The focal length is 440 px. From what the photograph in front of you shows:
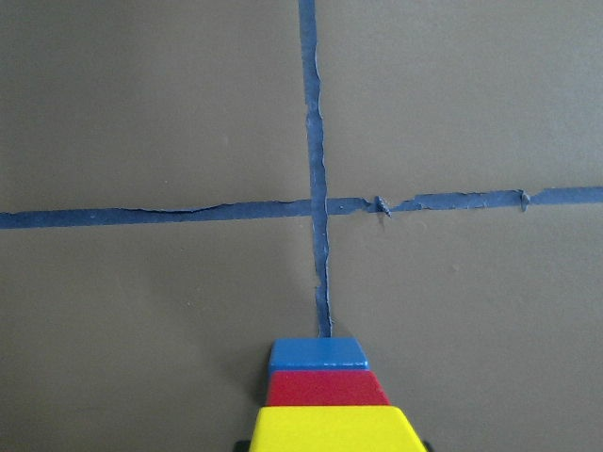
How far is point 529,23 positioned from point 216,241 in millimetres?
234

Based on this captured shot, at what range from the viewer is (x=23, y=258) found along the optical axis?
25.9cm

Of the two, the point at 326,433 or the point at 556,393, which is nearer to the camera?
the point at 326,433

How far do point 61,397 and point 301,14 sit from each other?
27.1 centimetres

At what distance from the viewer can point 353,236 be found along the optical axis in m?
0.265

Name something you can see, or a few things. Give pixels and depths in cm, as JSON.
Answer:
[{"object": "yellow block", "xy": [330, 428], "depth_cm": 13.9}]

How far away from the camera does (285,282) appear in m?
0.264

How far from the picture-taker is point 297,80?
0.868ft

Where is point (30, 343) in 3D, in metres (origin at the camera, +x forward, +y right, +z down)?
(0.259, -0.161, 0.068)

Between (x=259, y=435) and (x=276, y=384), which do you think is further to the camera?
(x=276, y=384)

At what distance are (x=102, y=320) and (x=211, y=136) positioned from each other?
128 mm

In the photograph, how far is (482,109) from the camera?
0.879 ft

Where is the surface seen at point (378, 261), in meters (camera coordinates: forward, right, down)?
(0.265, 0.046, 0.020)

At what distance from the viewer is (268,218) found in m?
0.263

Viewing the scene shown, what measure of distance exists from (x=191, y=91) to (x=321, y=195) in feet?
0.327

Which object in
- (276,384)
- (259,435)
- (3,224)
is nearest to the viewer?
(259,435)

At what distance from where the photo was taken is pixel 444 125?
267 mm

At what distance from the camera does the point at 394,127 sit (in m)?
0.266
